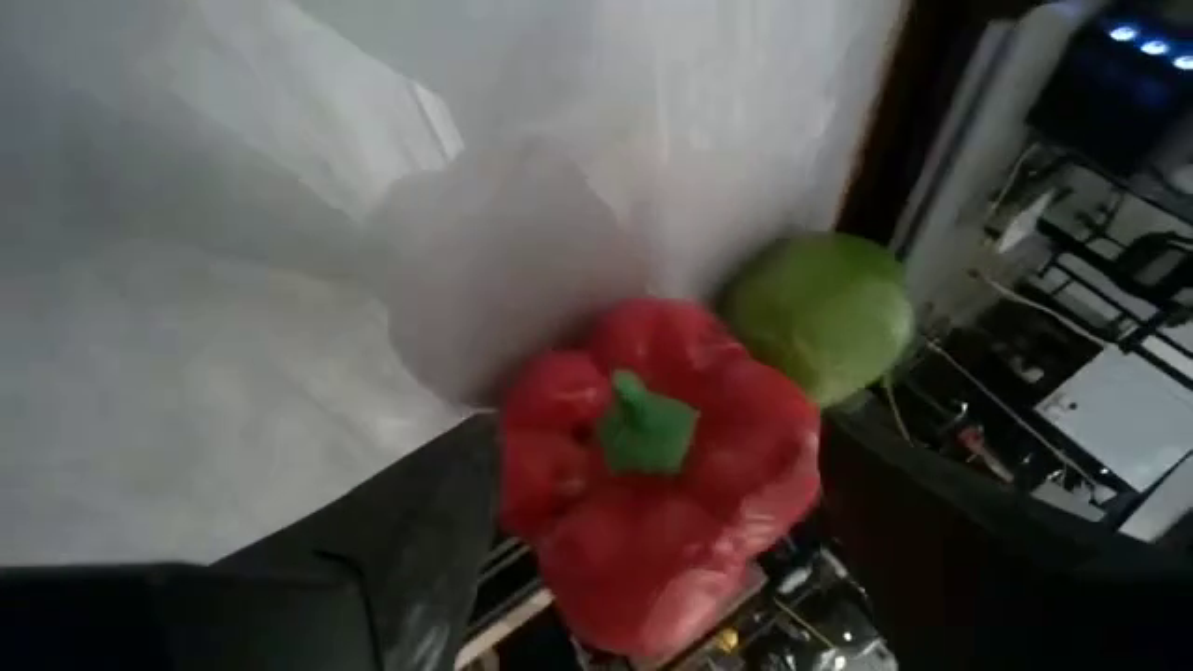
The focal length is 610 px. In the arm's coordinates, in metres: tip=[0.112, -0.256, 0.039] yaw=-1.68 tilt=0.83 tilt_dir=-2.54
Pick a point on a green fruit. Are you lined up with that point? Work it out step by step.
Green fruit: at (819, 312)
Spot straight below the gripper: (525, 281)
Offset right in the picture ≈ 0.067 m
Offset up in the picture ≈ -0.028 m
Picture right, in the arm's axes = (cos(yaw), sin(yaw)) = (cos(-1.68), sin(-1.68)) = (-0.109, -0.994)
Picture up, in the arm's axes = (-sin(yaw), cos(yaw)) = (0.994, -0.109)
Move = offset right × picture right + offset up × picture up = 0.067 × (-0.109, -0.994) + (-0.028) × (0.994, -0.109) = (-0.035, -0.064) m
Target = tip + move = (0.112, -0.256) + (-0.035, -0.064) = (0.077, -0.320) m
Distance to move = √((-0.035)² + (-0.064)²) = 0.073 m
Lined up (within 0.02 m)? 0.073 ≥ 0.02, so no
